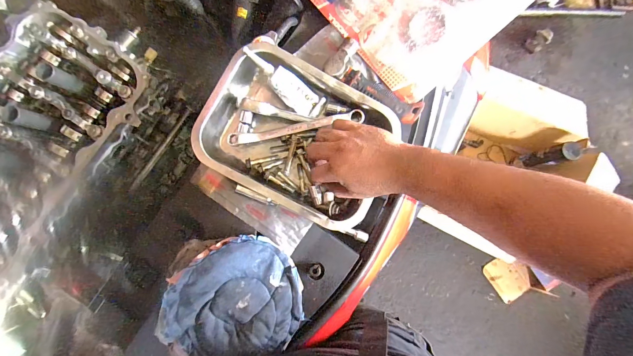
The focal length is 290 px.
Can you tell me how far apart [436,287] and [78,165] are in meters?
1.26

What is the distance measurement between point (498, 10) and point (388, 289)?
107.9 centimetres

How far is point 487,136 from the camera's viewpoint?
1296mm

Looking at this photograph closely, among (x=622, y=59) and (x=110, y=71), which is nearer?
(x=110, y=71)

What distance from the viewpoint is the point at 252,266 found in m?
0.41

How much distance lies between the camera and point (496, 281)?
1215 mm

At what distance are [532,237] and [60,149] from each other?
0.66 m

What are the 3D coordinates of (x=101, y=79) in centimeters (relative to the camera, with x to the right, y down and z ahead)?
(-33.8, -15.5, 45.7)

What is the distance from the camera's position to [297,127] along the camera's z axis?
0.41 meters

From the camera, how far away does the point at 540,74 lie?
141.6 cm

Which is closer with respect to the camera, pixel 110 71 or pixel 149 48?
pixel 110 71

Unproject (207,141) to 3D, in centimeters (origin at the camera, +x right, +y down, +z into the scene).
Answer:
(-15.3, -5.2, 41.0)

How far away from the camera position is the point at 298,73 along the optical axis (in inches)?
16.34

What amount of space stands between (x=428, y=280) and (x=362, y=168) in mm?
1089

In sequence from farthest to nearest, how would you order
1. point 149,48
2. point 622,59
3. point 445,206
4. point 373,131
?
point 622,59
point 149,48
point 373,131
point 445,206

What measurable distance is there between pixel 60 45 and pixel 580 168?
4.803ft

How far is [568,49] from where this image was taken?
1435 mm

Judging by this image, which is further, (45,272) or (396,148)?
(45,272)

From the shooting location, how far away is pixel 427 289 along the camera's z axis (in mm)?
1223

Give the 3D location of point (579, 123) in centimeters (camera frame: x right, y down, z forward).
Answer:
(94.8, -19.8, 105.3)

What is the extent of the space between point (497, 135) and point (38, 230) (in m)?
1.49

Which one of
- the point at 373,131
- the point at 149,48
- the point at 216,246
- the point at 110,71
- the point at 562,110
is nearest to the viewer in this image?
the point at 373,131

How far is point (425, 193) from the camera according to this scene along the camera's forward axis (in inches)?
12.28
